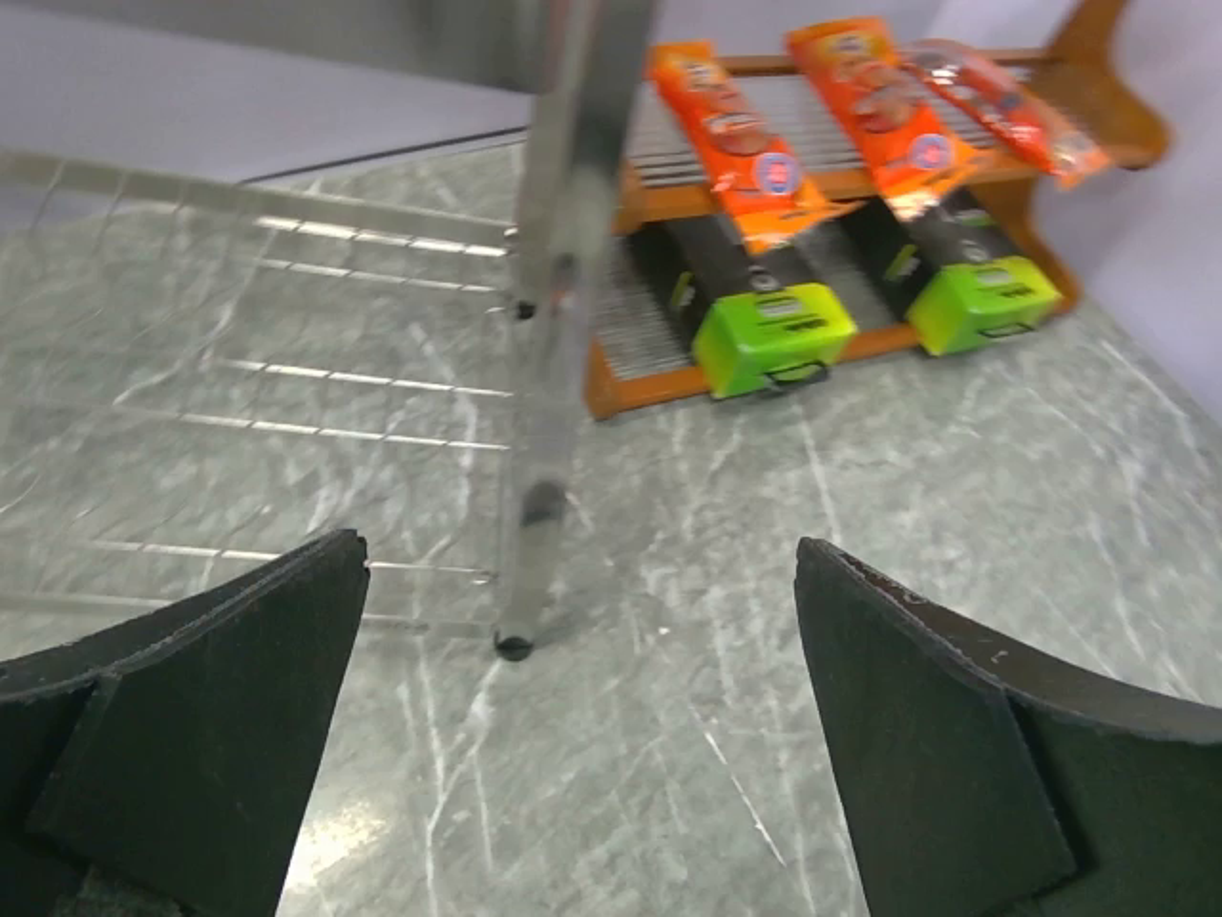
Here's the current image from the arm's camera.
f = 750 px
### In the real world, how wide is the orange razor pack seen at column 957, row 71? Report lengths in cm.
3.9 cm

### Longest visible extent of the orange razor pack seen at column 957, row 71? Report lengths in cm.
16.3 cm

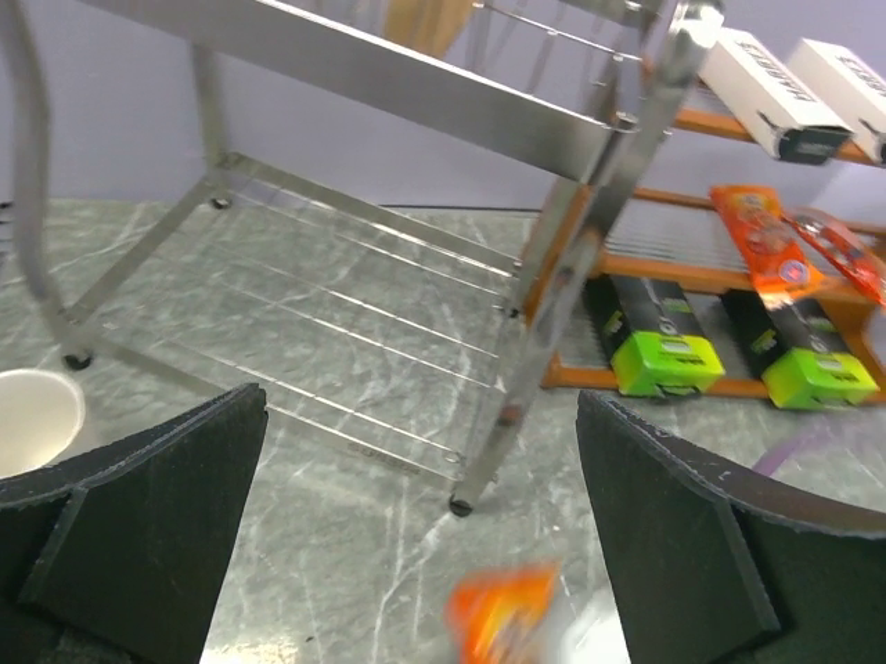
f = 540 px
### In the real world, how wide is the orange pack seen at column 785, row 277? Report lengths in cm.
5.8 cm

